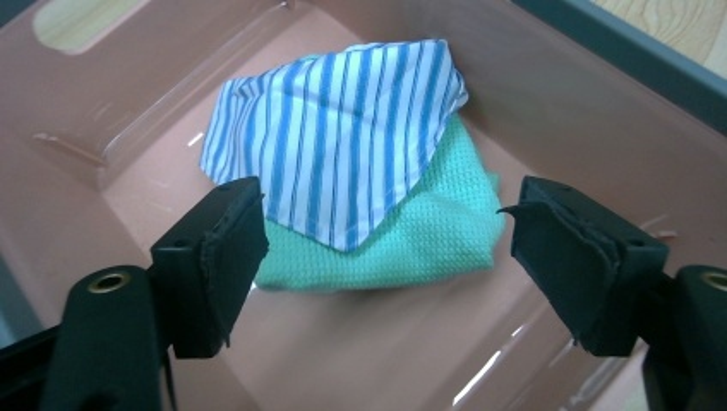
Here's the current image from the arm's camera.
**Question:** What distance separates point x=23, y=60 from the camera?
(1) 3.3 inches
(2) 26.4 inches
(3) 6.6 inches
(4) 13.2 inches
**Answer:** 3

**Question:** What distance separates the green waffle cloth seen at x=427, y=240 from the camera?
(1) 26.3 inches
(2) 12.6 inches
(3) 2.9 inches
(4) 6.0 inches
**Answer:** 4

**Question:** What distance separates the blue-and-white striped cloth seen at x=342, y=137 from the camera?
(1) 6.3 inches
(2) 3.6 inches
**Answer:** 1

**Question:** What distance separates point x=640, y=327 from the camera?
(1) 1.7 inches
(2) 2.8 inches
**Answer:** 2

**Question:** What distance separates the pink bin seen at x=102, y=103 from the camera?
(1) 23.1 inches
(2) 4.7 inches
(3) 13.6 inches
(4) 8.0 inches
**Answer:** 4

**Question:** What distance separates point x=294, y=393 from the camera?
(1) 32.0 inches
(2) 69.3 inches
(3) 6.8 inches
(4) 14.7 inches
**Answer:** 3

